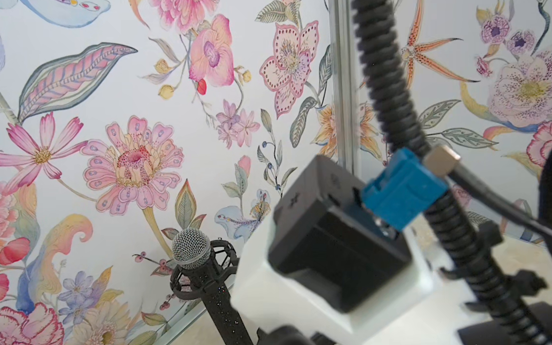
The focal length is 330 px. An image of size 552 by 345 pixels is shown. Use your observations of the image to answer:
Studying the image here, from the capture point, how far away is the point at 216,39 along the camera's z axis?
0.533 meters

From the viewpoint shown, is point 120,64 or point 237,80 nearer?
point 120,64

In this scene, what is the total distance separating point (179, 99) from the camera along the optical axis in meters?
0.505

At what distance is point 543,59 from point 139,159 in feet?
1.989

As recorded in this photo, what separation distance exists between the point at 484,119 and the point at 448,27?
0.160m

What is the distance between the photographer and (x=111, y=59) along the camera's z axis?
423 mm

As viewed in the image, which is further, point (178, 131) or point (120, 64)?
point (178, 131)

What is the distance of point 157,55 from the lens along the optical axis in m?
0.467

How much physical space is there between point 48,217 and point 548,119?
74.5 centimetres

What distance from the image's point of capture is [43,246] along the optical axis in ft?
1.304

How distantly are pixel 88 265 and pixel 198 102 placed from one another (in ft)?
0.934

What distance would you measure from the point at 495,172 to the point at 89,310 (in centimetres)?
73.6

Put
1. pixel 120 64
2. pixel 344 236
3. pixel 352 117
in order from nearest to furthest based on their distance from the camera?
pixel 344 236, pixel 120 64, pixel 352 117

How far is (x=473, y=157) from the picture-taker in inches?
26.52

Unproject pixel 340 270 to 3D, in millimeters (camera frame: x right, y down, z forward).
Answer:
(16, 23, 83)

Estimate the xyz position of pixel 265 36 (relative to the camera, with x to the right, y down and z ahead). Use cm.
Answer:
(-2.3, -21.7, 60.2)

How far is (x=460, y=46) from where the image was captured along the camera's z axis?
61.1 centimetres

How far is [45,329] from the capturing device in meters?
0.416

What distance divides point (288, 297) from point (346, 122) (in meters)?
0.761

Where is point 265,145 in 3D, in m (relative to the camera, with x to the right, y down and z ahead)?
(-0.025, -0.047, 0.666)

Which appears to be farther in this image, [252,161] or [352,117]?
[352,117]

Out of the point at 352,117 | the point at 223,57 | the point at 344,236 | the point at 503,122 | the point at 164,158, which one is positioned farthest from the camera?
the point at 352,117

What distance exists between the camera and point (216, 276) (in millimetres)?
418
